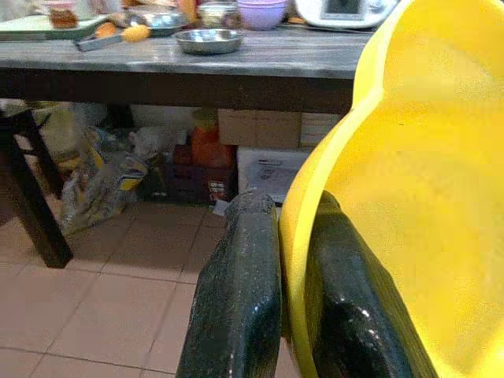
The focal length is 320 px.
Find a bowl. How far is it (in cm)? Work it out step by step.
Location: (257, 17)
Edges: (242, 16), (284, 15)
Size in pixels = sqrt((284 - 242)^2 + (16 - 15)^2) = 42 px
Real size ≈ 11.8 cm
Distance from the camera = focal length * real size / size in pixels = 320 * 11.8 / 42 = 89.9 cm
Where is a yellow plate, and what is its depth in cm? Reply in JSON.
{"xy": [410, 164], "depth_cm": 13.3}
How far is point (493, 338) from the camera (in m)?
0.12
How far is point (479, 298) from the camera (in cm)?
13.0
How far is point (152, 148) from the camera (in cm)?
129.7
